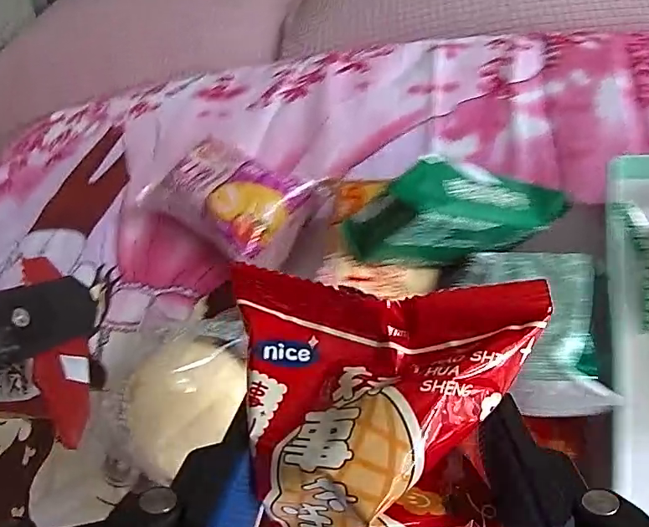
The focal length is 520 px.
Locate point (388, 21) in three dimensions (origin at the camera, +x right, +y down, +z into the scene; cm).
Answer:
(4.9, -19.8, 38.6)

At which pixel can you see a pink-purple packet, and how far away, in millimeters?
(230, 197), 253 millimeters

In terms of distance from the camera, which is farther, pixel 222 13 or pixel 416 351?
pixel 222 13

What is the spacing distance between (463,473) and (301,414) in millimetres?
35

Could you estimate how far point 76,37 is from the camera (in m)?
0.65

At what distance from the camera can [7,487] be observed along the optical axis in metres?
0.23

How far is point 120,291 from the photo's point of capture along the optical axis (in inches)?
11.12

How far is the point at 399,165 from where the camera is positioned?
0.887ft

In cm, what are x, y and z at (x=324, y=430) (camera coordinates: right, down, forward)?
(0.0, 3.2, 9.4)

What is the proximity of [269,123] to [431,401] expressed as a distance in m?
0.27

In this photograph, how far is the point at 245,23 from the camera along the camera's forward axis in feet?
1.64

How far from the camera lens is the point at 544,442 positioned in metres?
0.16

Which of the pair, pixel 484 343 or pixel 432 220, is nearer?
pixel 484 343

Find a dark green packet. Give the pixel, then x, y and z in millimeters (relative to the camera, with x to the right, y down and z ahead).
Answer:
[448, 214], at (41, -16, 166)

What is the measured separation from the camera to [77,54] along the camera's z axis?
0.60 meters

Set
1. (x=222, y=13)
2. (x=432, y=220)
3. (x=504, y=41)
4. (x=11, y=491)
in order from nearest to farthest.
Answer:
(x=432, y=220) < (x=11, y=491) < (x=504, y=41) < (x=222, y=13)

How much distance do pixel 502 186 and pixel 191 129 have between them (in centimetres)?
24.3

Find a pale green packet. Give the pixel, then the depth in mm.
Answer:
(572,300), 160 mm

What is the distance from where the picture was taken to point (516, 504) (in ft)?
0.26

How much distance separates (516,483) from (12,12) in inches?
52.28
